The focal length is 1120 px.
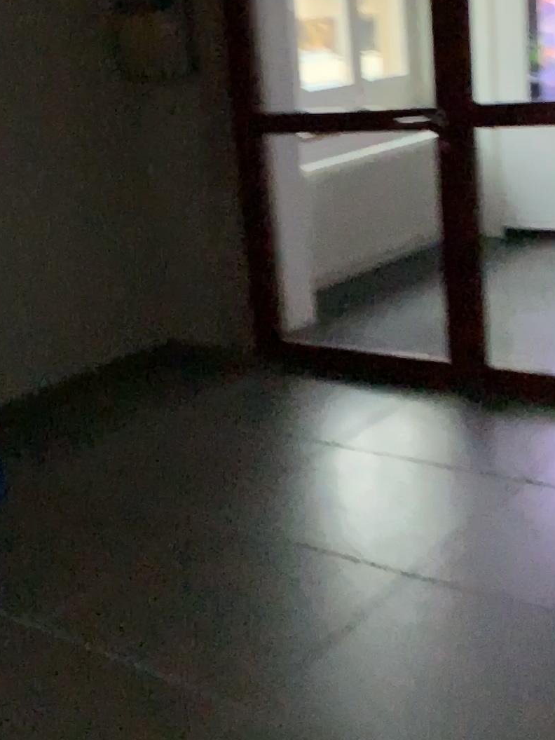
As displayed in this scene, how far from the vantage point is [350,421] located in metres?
4.24

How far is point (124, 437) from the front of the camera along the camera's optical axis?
169 inches

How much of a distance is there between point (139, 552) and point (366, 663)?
918mm

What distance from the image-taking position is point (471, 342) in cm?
424

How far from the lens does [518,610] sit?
2.82 m

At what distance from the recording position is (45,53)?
4468 mm

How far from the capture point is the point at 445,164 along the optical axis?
4.08m

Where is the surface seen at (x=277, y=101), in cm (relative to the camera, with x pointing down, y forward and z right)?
(-112, 458, 0)

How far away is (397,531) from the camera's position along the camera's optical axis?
3.30 m

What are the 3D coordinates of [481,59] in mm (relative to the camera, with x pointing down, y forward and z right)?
(-1192, 4213, 784)

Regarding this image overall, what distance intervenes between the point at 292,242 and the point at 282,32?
3.07 ft

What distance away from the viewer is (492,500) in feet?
11.3

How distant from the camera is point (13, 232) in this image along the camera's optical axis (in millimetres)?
4464

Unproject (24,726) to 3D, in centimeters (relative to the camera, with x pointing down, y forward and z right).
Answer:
(79, 255, -56)
